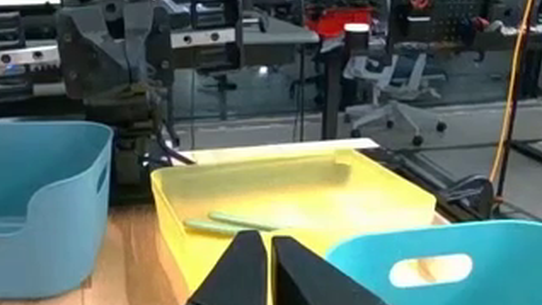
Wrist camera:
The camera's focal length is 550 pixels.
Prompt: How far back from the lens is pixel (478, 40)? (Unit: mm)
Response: 2424 mm

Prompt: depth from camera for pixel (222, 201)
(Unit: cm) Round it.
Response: 67 cm

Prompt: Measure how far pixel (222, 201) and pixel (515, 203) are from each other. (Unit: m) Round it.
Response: 2.46 m

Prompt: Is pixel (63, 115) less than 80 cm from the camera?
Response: no

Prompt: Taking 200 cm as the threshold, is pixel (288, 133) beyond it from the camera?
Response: yes

